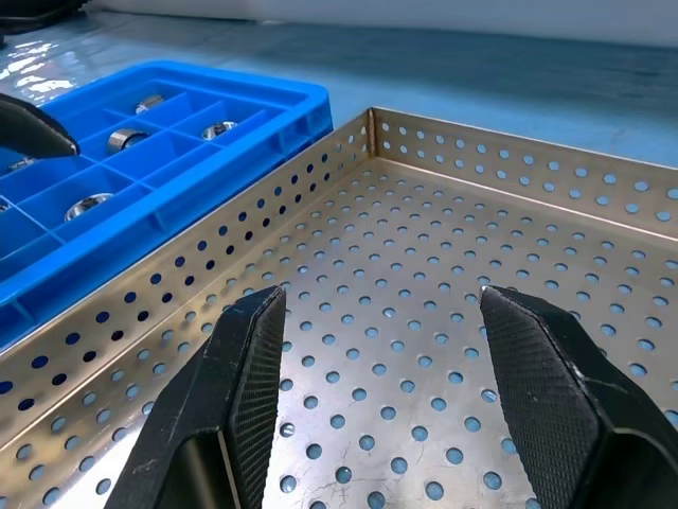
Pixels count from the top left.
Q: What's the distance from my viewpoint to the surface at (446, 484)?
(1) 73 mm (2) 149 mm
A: 2
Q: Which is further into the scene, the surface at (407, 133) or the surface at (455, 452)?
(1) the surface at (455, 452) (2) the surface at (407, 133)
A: 2
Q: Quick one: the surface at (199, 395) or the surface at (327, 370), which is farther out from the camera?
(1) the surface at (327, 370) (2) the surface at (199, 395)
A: 1
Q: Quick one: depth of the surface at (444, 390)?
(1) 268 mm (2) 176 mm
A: 2
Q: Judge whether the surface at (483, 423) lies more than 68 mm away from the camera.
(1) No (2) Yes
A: 2
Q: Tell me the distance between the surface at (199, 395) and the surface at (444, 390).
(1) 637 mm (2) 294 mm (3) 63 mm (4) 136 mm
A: 4
